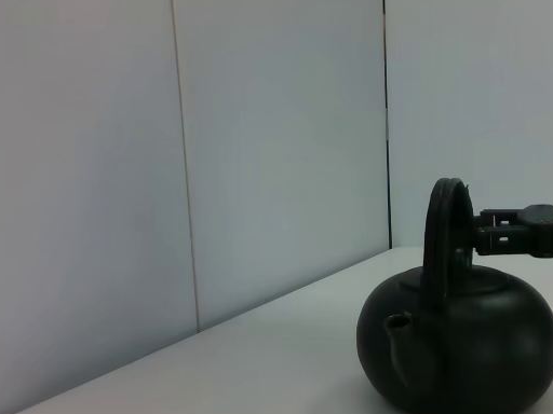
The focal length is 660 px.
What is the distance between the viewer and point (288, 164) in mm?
754

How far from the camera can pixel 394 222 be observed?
0.961 m

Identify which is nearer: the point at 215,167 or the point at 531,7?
the point at 215,167

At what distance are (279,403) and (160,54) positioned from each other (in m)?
0.319

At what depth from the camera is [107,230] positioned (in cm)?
55.7

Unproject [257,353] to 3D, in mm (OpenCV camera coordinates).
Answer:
(-17, 130, 581)

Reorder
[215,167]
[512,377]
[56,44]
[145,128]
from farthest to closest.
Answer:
[215,167], [145,128], [56,44], [512,377]

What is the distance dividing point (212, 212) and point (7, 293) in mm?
223

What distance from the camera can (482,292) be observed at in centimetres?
42.0

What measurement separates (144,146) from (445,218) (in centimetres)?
28.3

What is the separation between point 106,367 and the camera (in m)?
0.566

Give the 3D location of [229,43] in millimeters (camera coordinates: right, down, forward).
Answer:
(-47, -163, 660)

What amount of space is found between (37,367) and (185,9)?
1.107 ft

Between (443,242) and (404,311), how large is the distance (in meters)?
0.051

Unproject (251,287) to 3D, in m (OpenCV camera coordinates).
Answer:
(-0.028, 0.088, 0.717)

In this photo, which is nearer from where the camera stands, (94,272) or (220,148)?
(94,272)

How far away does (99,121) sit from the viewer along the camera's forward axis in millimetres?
543

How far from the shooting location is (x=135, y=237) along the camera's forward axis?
1.907 ft

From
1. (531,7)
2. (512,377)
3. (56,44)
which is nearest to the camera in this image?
(512,377)

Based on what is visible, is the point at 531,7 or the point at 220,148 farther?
the point at 531,7

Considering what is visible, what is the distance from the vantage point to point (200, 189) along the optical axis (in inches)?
25.26

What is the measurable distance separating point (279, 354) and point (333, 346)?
0.161ft

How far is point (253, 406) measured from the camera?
0.474 metres
